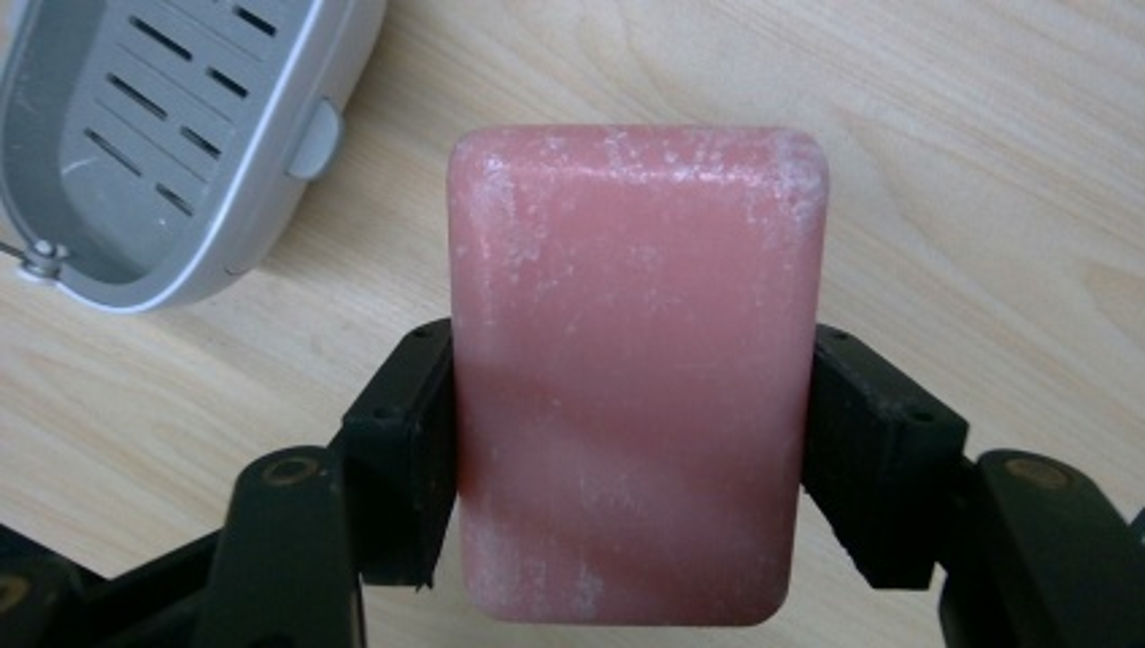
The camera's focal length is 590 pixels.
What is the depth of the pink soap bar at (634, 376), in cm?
8.4
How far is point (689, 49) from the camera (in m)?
0.173
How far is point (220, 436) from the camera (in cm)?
20.6
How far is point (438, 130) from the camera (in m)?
0.183
